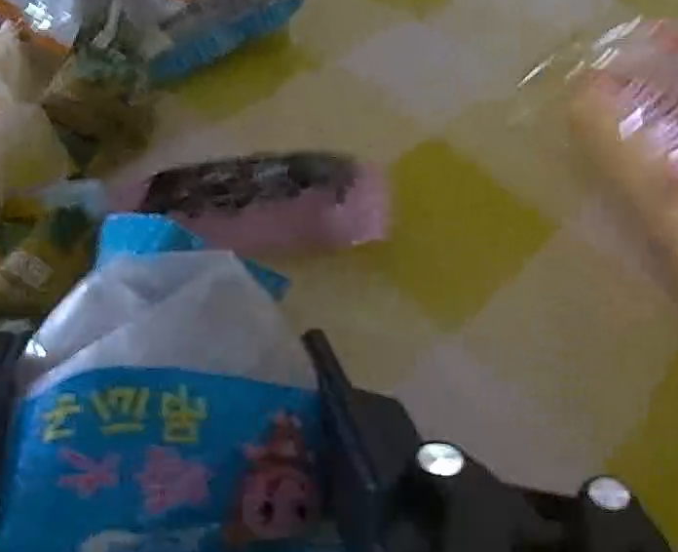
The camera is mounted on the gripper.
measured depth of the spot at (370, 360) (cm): 15.0
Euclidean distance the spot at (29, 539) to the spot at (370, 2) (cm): 25.3
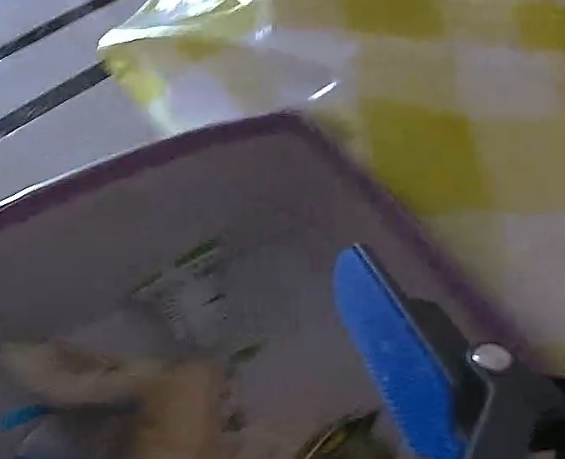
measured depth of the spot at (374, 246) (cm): 24.5
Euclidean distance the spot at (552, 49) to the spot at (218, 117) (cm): 21.5
